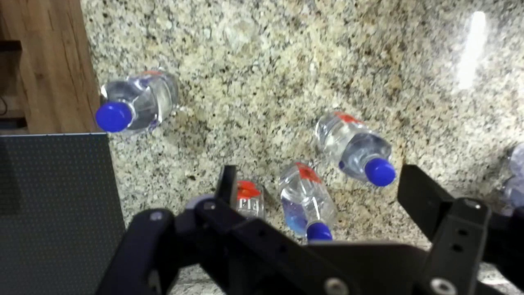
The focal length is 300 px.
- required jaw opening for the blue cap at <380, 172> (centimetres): 3.1
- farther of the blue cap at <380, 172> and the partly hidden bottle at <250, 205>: partly hidden bottle
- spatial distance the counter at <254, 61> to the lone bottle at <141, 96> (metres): 0.194
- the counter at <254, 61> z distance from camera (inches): 18.2
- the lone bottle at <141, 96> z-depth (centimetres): 33.2
